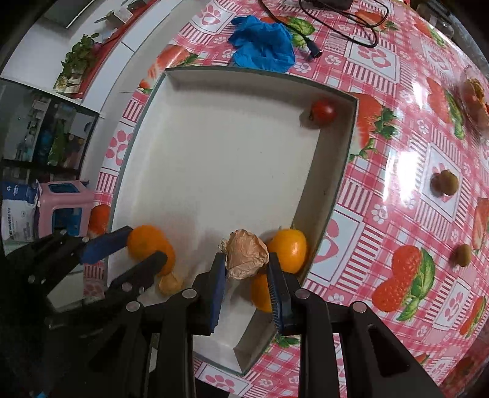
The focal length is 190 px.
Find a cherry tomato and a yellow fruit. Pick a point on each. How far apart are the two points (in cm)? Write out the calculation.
Cherry tomato: pixel (323, 112), depth ≈ 13.9 cm
Yellow fruit: pixel (289, 243), depth ≈ 13.7 cm
Difference in the image plane ≈ 11.6 cm
Depth difference = 13.9 - 13.7 = 0.2 cm
Total distance = √(difference in the image plane² + depth difference²) = √(11.6² + 0.2²) = 11.6 cm
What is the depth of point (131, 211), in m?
0.206
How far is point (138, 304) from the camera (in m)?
0.066
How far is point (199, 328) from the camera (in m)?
0.065
